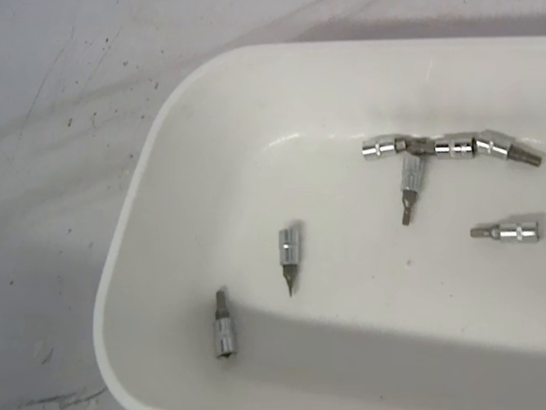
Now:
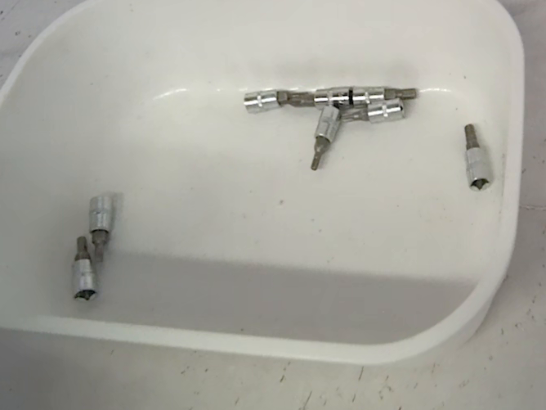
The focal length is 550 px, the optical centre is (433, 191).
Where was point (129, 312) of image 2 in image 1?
[271, 381]
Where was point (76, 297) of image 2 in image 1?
[218, 358]
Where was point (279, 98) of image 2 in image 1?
[398, 146]
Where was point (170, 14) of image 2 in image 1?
[288, 70]
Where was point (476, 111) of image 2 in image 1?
out of view
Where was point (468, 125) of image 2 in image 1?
out of view
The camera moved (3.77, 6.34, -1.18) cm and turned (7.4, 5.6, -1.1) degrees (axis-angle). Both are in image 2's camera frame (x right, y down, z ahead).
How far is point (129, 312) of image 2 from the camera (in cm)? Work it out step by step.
Same point in image 1: (271, 381)
Lens distortion: small, but non-square pixels can throw off triangulation
Estimated depth ~ 27.0 cm
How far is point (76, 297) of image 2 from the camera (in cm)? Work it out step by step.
Same point in image 1: (218, 358)
Lens distortion: small, but non-square pixels can throw off triangulation
Estimated depth ~ 27.3 cm
